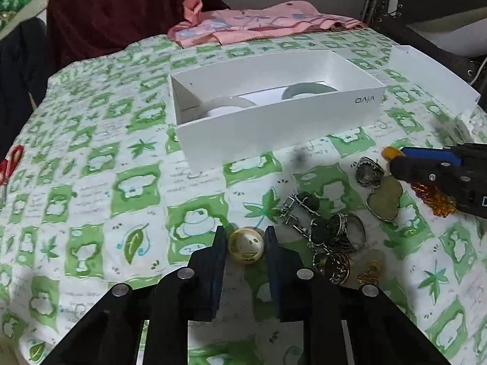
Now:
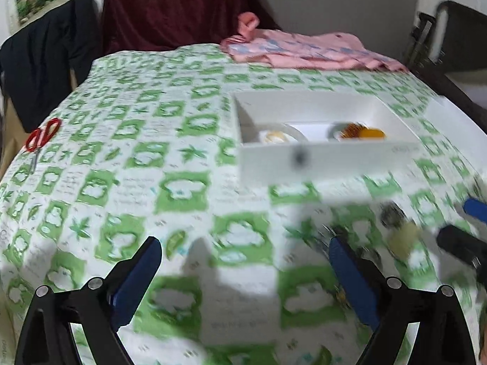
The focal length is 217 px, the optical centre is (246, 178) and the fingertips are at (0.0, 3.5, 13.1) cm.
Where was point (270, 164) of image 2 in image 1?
[216, 140]
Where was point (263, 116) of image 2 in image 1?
[209, 93]
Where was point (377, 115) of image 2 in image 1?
[335, 70]
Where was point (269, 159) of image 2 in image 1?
[213, 134]
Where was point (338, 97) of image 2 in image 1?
[288, 57]
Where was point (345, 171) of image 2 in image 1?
[305, 133]
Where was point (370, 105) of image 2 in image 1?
[326, 61]
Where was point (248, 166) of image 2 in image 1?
[192, 147]
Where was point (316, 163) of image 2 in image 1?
[269, 129]
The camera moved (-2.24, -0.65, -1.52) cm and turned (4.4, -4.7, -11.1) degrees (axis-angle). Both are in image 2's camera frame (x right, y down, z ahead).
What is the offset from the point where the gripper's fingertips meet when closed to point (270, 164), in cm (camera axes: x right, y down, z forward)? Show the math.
Match in image 1: (216, 140)
Lens distortion: small
With the camera's turn undone = (216, 140) rotated by (-4.4, 4.7, 11.1) degrees = (240, 154)
Parallax in x = 240 - 270 = -30 px
Pixels from centre = 240 - 246 = -6 px
Depth = (focal length * move right - pixels from centre * move ahead) / parallax = (217 * (-2.24) - (-6) * (-1.52)) / (-30) = (-486.08 - 9.12) / (-30) = -495.2 / (-30) = 16.5 cm
Right of the camera = (x - centre x) * depth / focal length = (270 - 246) * 16.5 / 217 = 1.8 cm
Down from the camera = (y - centre y) * depth / focal length = (164 - 178) * 16.5 / 217 = -1.1 cm
From the fingertips = (right, down, depth) - fingertips = (1.8, -1.1, 16.5) - (0.0, 3.5, 13.1) = (1.8, -4.6, 3.4) cm
Is that point where the fingertips would close? no
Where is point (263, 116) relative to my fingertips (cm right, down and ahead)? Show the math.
Match in image 1: (209, 93)
Lens distortion: too large to triangulate
Estimated depth ≈ 23.5 cm
Right of the camera ≈ 1.9 cm
Down from the camera ≈ -7.0 cm
From the fingertips = (right, down, depth) - fingertips = (1.9, -7.0, 23.5) - (0.0, 3.5, 13.1) = (1.9, -10.5, 10.4) cm
Is that point where the fingertips would close? no
